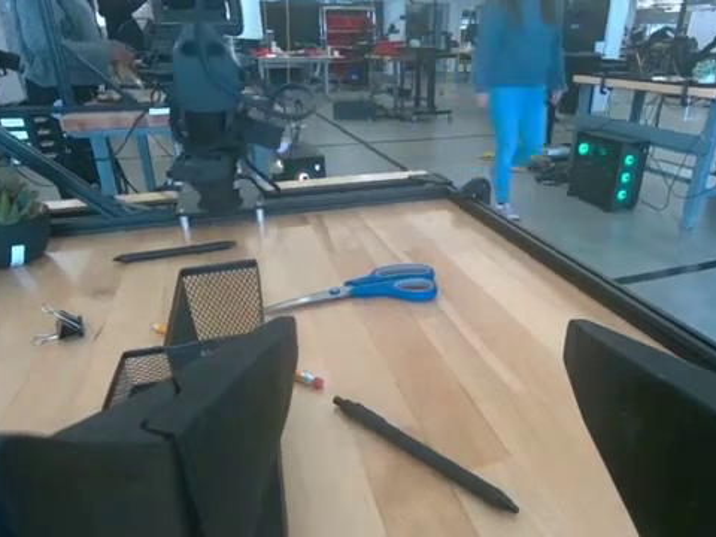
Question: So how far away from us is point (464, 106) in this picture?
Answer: about 4746 millimeters

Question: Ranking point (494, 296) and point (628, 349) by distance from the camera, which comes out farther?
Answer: point (494, 296)

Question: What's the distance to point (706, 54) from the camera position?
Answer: about 2693 millimeters

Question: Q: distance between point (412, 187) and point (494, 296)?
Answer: about 369 millimeters

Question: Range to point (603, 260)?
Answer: about 2561 millimeters

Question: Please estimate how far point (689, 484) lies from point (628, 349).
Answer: about 25 millimeters

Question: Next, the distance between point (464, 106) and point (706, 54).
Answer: about 2305 millimeters

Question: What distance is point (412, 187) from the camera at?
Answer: about 834 millimeters

